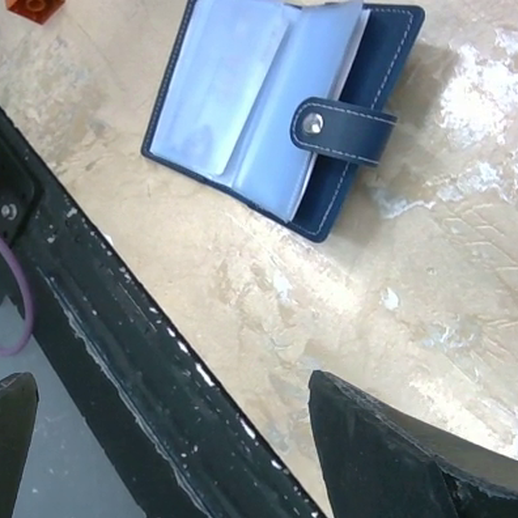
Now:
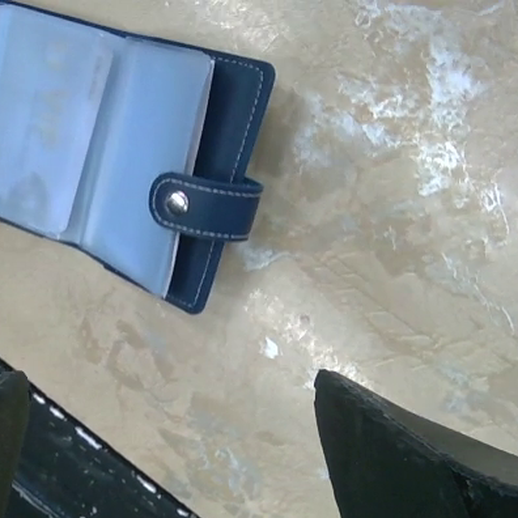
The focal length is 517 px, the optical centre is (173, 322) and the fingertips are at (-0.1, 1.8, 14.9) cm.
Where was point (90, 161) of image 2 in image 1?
[253, 114]
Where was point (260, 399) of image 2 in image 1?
[373, 353]
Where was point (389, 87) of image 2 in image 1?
out of view
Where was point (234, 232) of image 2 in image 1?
[364, 154]
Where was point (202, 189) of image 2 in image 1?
[337, 109]
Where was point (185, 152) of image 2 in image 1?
[329, 84]
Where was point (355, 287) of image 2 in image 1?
[488, 239]
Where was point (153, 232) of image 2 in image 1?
[292, 158]
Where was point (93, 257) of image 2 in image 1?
[241, 198]
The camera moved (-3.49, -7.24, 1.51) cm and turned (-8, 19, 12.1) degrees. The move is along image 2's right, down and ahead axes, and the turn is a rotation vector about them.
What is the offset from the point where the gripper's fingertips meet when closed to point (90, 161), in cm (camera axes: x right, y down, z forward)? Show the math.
Match in image 1: (253, 114)
Lens distortion: small
Corrected for the turn = (253, 114) rotated by (8, -19, -12.1) degrees = (22, 25)
Parallax in y = 25 − 161 = -136 px
Pixels from centre = 25 − 322 = -297 px
Depth = (focal length × move down − pixels from centre × move ahead) ÷ parallax = (517 × (-7.24) − (-297) × 1.51) ÷ (-136) = (-3743.08 − (-448.47)) ÷ (-136) = -3294.61 ÷ (-136) = 24.2 cm
Right of the camera = (x − centre x) × depth ÷ focal length = (90 − 173) × 24.2 ÷ 517 = -3.9 cm
Down from the camera = (y − centre y) × depth ÷ focal length = (161 − 322) × 24.2 ÷ 517 = -7.5 cm
From the fingertips = (right, down, depth) − fingertips = (-3.9, -7.5, 24.2) − (-0.1, 1.8, 14.9) = (-3.8, -9.3, 9.3) cm
Between the fingers? no
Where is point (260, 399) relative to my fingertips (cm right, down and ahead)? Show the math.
Match in image 1: (373, 353)
Lens distortion: small
Corrected for the turn = (373, 353) rotated by (8, -19, -12.1) degrees = (188, 258)
Parallax in y = 258 − 399 = -141 px
Pixels from centre = 258 − 322 = -64 px
Depth = (focal length × move down − pixels from centre × move ahead) ÷ parallax = (517 × (-7.24) − (-64) × 1.51) ÷ (-141) = (-3743.08 − (-96.64)) ÷ (-141) = -3646.44 ÷ (-141) = 25.9 cm
Right of the camera = (x − centre x) × depth ÷ focal length = (260 − 173) × 25.9 ÷ 517 = 4.4 cm
Down from the camera = (y − centre y) × depth ÷ focal length = (399 − 322) × 25.9 ÷ 517 = 3.9 cm
From the fingertips = (right, down, depth) − fingertips = (4.4, 3.9, 25.9) − (-0.1, 1.8, 14.9) = (4.5, 2.1, 11.0) cm
Between the fingers? no
